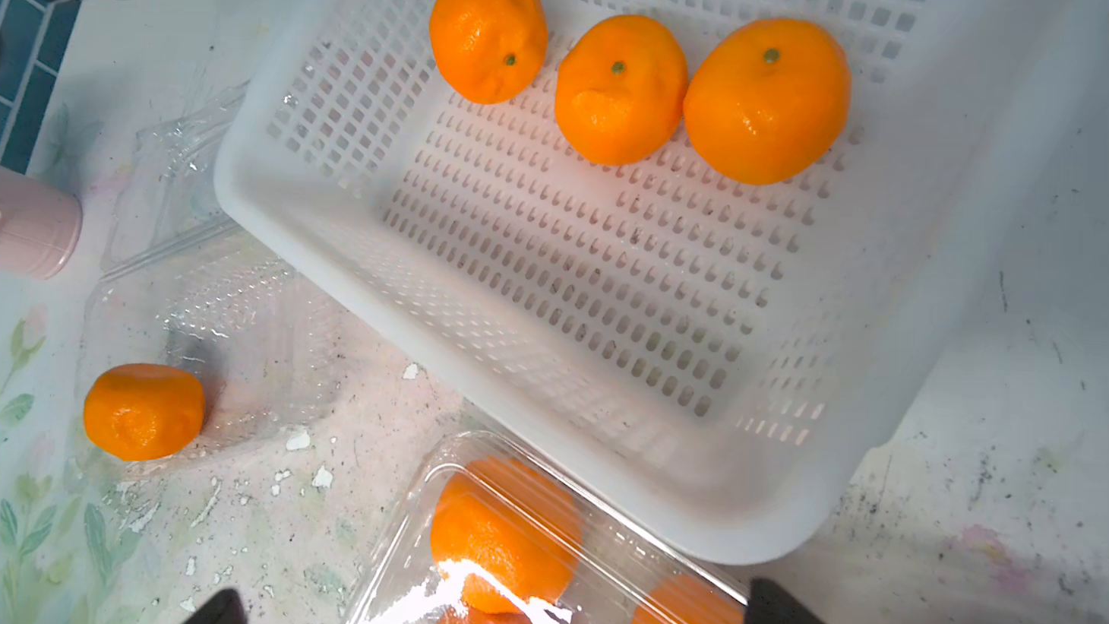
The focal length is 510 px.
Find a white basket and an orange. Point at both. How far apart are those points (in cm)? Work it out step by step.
White basket: pixel (700, 330), depth ≈ 29.2 cm
Orange: pixel (488, 20), depth ≈ 30.7 cm
Difference across the image ≈ 21.1 cm
Depth difference = 30.7 − 29.2 = 1.5 cm
Distance = √(difference across the image² + depth difference²) = √(21.1² + 1.5²) = 21.2 cm
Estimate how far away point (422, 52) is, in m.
0.37
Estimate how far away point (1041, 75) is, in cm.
17.9
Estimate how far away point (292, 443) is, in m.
0.38
